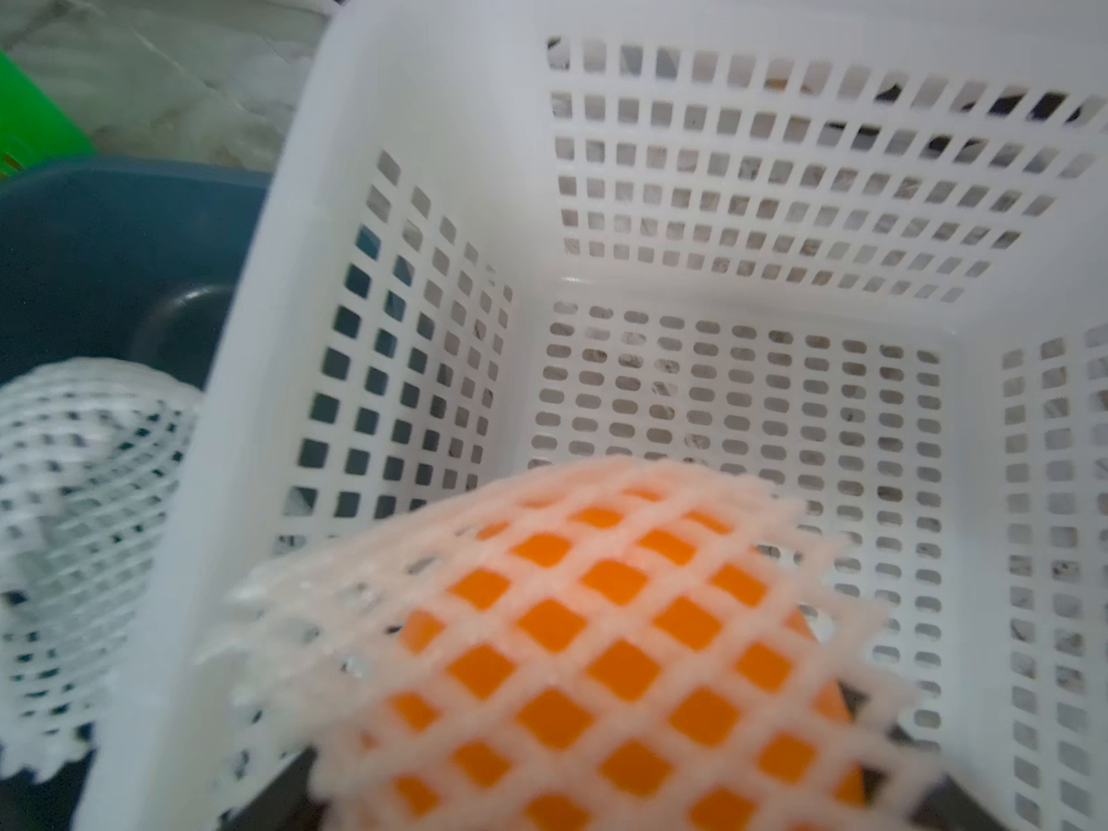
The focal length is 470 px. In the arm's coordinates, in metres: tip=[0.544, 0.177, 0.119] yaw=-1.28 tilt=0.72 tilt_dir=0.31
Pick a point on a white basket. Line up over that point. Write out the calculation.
White basket: pixel (1012, 396)
Where the gripper would land: (617, 614)
Offset right in the picture: about 0.153 m
Offset up in the picture: about 0.078 m
Picture right, in the arm's axes = (cos(yaw), sin(yaw)) = (cos(-1.28), sin(-1.28)) = (0.287, -0.958)
Picture up, in the arm's axes = (-sin(yaw), cos(yaw)) = (0.958, 0.287)
Move = offset right * picture right + offset up * picture up = 0.153 * (0.287, -0.958) + 0.078 * (0.958, 0.287) = (0.119, -0.124) m
Target = tip + move = (0.544, 0.177) + (0.119, -0.124) = (0.663, 0.053) m
Length of the move = sqrt(0.119^2 + (-0.124)^2) = 0.172 m
Lined up before the move (within 0.02 m)? 0.172 >= 0.02, so no
